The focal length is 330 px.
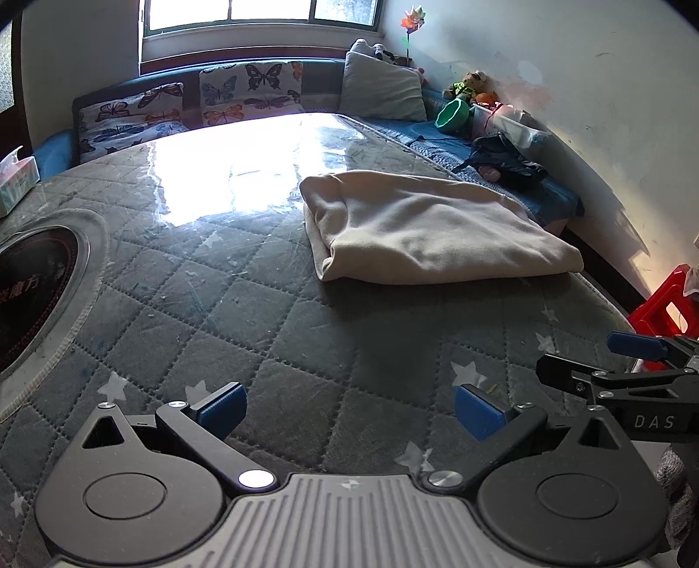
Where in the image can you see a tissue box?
(17, 179)

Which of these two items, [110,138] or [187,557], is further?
[110,138]

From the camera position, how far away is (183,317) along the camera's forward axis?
0.671 feet

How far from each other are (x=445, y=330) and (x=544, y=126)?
204.1 centimetres

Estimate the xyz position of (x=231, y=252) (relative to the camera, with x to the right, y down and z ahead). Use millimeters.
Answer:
(-100, -45, 257)

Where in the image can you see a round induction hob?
[31,297]

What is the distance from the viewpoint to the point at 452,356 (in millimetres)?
211

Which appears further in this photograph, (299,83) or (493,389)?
(299,83)

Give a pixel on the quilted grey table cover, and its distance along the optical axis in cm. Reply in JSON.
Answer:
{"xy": [261, 315], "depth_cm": 21.6}

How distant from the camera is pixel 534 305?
26.1 centimetres

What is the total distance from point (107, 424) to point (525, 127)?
1957 mm

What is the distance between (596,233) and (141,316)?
6.869ft

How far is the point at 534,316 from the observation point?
0.25 metres

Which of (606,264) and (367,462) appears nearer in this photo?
(367,462)

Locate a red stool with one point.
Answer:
(664, 306)

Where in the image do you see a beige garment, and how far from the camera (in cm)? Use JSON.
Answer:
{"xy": [432, 227], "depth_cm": 28.1}

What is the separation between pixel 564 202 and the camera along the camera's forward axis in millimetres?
1371

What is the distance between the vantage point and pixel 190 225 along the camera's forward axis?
0.28 meters

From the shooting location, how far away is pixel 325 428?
0.546 ft

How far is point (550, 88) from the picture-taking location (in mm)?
1349

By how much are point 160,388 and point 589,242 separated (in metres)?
2.11

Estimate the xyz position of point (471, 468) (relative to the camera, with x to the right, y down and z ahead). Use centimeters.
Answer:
(2.7, 3.6, 6.2)
